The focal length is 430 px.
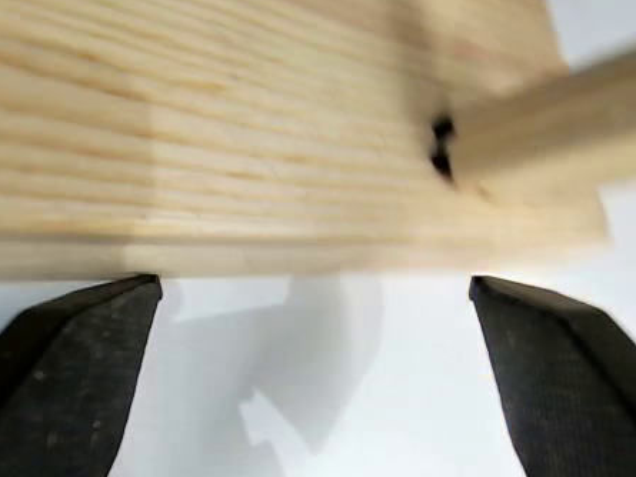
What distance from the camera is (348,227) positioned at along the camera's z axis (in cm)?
10.5

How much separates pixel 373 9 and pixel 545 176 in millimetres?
69

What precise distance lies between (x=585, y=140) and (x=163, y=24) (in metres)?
0.10

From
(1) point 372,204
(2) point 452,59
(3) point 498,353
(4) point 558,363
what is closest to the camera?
(4) point 558,363

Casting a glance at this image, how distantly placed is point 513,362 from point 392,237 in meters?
0.04

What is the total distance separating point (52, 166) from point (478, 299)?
0.290ft

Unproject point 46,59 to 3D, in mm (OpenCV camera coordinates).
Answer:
(-52, -34, 87)

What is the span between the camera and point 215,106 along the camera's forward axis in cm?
9.9

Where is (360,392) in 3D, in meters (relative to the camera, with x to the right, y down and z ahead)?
(0.012, 0.044, 0.121)

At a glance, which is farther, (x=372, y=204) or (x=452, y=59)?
(x=452, y=59)

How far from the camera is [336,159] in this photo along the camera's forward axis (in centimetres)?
10.9

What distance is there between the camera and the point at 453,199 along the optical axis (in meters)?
0.12

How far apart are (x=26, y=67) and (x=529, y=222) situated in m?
0.13

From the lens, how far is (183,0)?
0.339 ft

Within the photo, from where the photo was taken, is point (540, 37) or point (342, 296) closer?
point (342, 296)

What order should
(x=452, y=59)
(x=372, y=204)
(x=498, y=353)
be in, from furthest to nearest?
(x=452, y=59) → (x=372, y=204) → (x=498, y=353)

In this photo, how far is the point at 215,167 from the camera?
0.10m

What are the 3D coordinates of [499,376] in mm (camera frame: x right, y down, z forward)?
(37, 28, 87)

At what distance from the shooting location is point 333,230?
103 millimetres

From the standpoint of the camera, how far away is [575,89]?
94mm

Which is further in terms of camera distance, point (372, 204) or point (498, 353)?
point (372, 204)

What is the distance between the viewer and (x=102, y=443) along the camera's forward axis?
0.245ft

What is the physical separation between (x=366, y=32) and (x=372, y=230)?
0.06 meters
